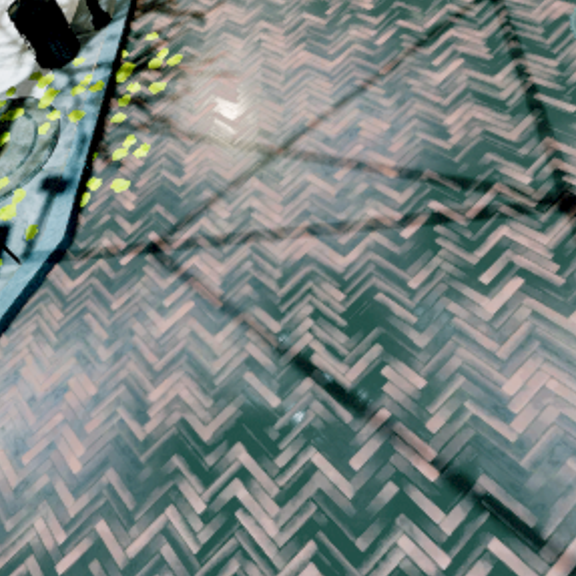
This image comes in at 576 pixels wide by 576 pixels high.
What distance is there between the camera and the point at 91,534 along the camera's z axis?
4682 mm

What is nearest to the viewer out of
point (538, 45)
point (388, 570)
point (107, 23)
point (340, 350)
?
point (388, 570)

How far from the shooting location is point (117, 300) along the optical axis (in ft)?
18.6

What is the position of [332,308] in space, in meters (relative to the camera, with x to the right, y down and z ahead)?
(0.30, 0.12, 5.23)

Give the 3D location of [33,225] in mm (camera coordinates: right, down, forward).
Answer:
(-2560, -613, 6114)

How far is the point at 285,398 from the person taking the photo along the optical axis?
16.2 feet

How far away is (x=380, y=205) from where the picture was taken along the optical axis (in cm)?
563

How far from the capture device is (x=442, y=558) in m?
4.27

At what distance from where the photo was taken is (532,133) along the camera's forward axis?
5.71m

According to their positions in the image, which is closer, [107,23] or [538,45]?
[538,45]

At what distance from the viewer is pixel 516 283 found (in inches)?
198

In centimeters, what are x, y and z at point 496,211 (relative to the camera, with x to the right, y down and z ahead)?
(159, -65, 538)

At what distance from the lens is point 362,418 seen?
4758 mm

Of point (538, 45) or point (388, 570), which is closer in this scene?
point (388, 570)

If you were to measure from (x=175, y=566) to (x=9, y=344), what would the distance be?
246 cm

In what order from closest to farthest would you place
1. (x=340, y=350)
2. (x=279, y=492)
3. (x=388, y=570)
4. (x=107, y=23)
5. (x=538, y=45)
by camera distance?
(x=388, y=570) < (x=279, y=492) < (x=340, y=350) < (x=538, y=45) < (x=107, y=23)

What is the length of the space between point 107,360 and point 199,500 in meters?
1.40

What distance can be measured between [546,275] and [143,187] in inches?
143

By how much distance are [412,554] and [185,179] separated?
3.67m

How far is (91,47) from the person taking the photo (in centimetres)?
768

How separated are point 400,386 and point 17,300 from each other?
341cm

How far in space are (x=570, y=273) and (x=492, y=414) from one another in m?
1.20

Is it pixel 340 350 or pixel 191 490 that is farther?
pixel 340 350
